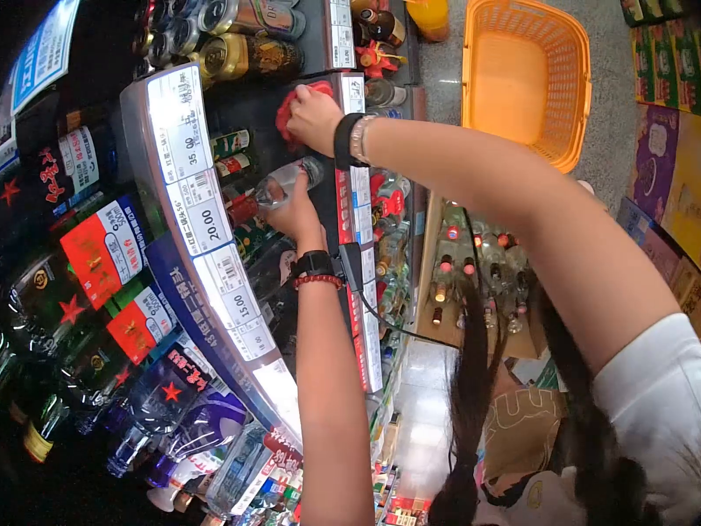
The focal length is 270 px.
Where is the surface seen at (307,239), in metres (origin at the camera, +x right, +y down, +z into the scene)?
(-0.057, -0.032, 0.355)

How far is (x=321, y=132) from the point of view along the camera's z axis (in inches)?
11.40

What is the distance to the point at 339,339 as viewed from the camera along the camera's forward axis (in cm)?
29.8

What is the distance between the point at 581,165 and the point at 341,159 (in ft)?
2.864

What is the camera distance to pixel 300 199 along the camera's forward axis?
0.371 meters

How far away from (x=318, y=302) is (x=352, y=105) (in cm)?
31.4

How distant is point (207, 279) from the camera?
20.1 centimetres

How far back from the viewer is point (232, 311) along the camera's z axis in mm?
223

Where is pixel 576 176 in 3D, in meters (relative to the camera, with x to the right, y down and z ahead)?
(0.751, -0.303, 0.630)

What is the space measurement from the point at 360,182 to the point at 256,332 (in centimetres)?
32.0

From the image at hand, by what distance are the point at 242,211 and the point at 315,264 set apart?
0.119 m

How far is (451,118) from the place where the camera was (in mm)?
718

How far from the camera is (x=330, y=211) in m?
0.471

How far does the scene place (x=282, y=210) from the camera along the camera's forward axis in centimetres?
37.2

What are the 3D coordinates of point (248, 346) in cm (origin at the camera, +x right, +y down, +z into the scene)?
(-10.3, 8.3, 24.8)

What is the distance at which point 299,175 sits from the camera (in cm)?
38.0
